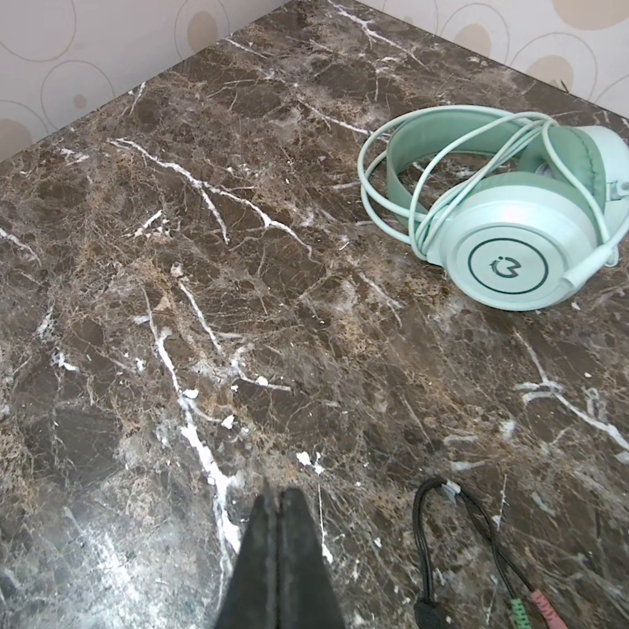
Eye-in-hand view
The true width of the mint-green headphones is 222 mm.
The range from the camera to the mint-green headphones is 258 mm.
